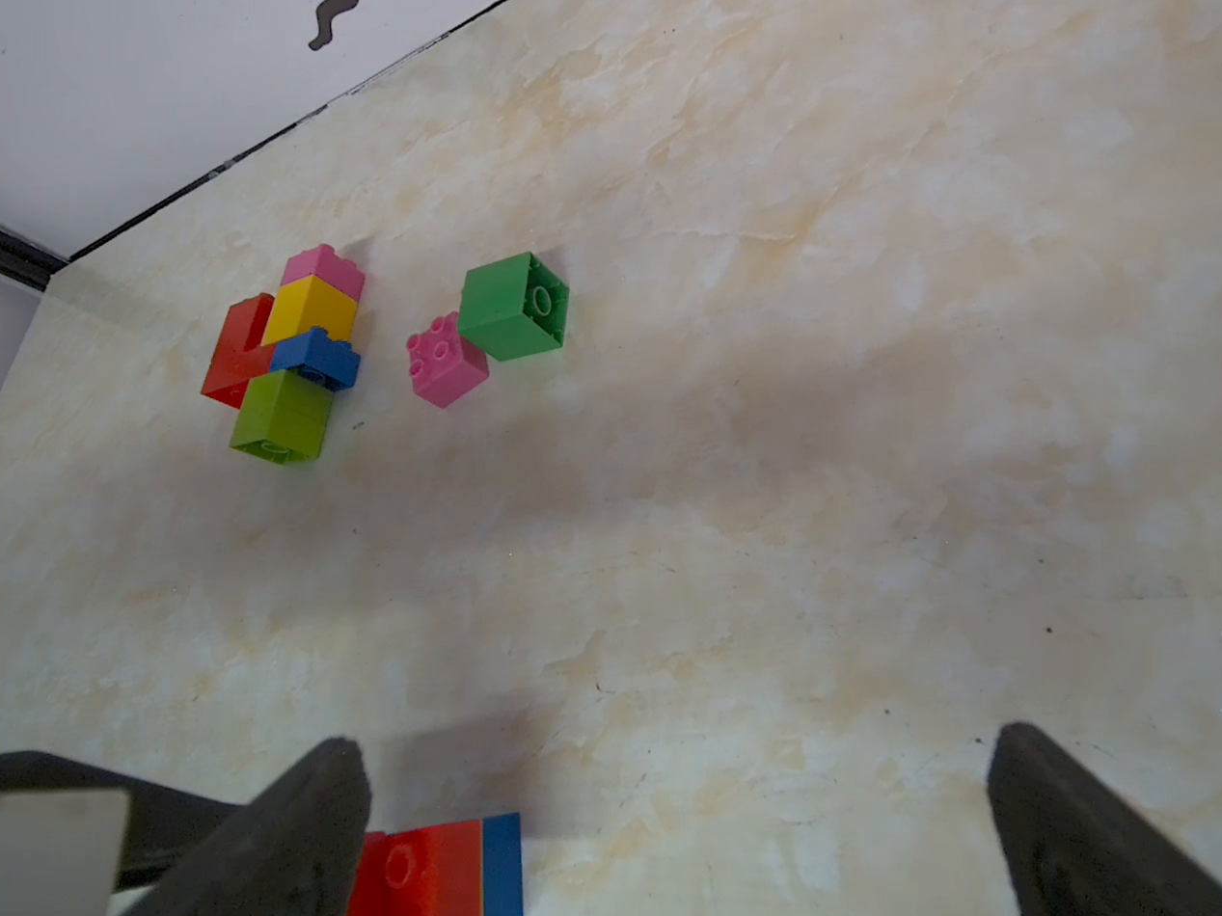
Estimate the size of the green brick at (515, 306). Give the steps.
Actual span ≈ 5.3 cm
Edges: (459, 319), (568, 295)
Span in pixels = √((568 - 459)² + (319 - 295)²) = 112 px
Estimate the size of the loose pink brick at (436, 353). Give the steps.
Actual span ≈ 3.7 cm
Edges: (422, 332), (464, 394)
Span in pixels = √((464 - 422)² + (394 - 332)²) = 75 px
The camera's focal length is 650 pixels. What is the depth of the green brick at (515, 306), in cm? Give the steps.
Depth = focal length × actual span / span in pixels = 650 × 5.3 / 112 = 30.8 cm
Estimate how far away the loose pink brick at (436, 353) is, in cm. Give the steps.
Depth = focal length × actual span / span in pixels = 650 × 3.7 / 75 = 32.1 cm
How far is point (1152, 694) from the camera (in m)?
0.17
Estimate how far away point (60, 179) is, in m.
0.63
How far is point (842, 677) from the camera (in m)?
0.20
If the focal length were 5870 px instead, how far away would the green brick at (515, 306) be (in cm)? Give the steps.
Depth = focal length × actual span / span in pixels = 5870 × 5.3 / 112 = 277.8 cm
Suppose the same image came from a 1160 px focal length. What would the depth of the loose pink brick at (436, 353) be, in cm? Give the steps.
Depth = focal length × actual span / span in pixels = 1160 × 3.7 / 75 = 57.2 cm
